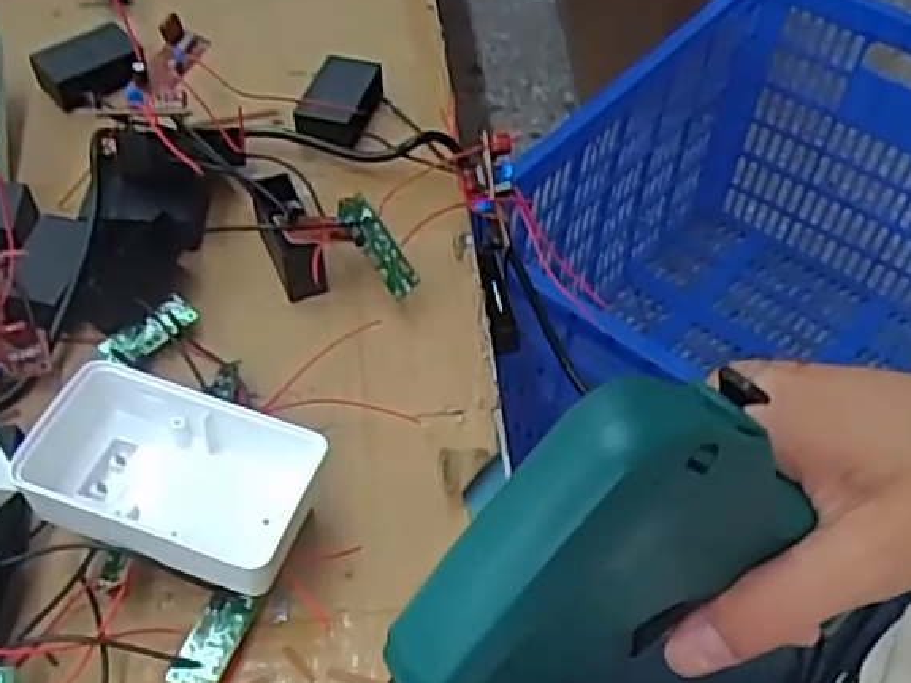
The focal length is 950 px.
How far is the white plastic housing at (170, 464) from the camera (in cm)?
32.7
